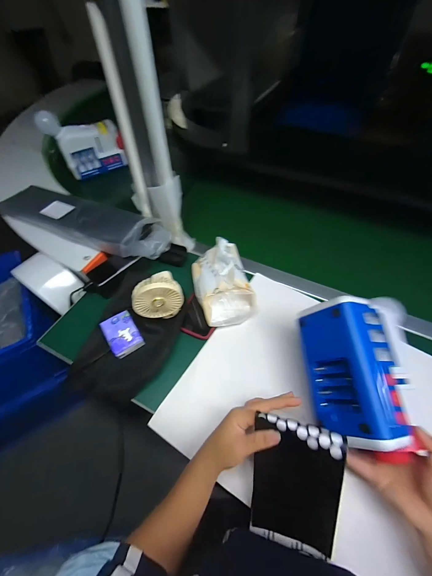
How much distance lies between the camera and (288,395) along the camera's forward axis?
35.0 cm

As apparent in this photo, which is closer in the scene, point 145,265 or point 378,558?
point 378,558

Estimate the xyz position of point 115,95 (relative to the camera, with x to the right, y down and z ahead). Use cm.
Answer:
(-16.6, -31.7, 39.6)

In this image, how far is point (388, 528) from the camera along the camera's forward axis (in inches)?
12.55

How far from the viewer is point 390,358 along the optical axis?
1.090 ft

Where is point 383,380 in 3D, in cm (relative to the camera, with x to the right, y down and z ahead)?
(19.6, 10.8, 28.2)

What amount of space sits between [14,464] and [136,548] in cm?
131.9

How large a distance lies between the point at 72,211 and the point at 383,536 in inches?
32.80

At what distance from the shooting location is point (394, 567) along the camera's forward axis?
0.307m

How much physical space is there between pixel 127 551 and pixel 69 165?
96.4 centimetres

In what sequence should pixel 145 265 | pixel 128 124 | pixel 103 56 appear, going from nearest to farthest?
pixel 103 56 < pixel 128 124 < pixel 145 265

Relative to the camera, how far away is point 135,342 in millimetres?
451

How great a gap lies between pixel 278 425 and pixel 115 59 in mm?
560

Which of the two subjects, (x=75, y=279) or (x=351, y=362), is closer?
(x=351, y=362)

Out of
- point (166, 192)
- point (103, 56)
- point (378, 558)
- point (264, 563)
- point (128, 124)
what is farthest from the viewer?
point (166, 192)

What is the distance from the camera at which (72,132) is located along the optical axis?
0.778 meters

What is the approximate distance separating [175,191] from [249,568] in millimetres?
594

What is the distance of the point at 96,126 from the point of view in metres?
0.799

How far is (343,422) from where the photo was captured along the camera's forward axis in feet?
0.968

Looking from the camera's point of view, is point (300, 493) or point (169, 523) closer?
point (169, 523)

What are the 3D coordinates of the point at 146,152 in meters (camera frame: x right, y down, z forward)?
(-0.132, -0.256, 0.456)

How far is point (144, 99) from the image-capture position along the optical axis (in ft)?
1.251

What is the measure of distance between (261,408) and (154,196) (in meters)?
0.458
